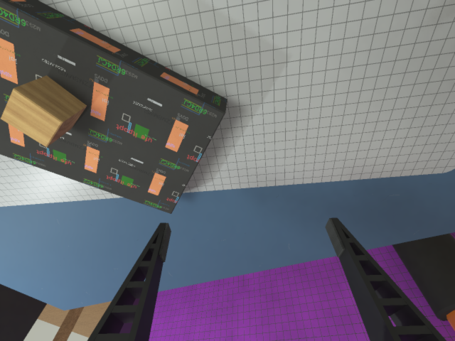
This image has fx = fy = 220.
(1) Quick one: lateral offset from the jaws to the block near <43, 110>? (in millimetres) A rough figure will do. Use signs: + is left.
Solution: +108
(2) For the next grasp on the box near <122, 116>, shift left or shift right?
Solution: left
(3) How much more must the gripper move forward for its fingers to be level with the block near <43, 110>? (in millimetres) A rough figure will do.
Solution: 37
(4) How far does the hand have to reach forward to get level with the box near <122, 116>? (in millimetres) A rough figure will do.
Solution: 59
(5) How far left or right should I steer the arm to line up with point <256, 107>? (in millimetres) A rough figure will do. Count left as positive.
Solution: -11
